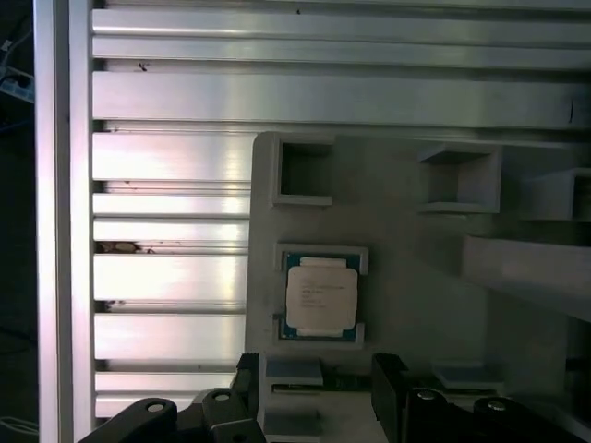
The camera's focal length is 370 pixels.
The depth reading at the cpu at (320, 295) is 22.3 centimeters.
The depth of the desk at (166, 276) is 24.2 centimeters.
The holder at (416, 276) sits 24.0 centimeters from the camera.
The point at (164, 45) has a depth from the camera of 23.7 centimeters.
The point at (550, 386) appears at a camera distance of 24.6 centimeters.
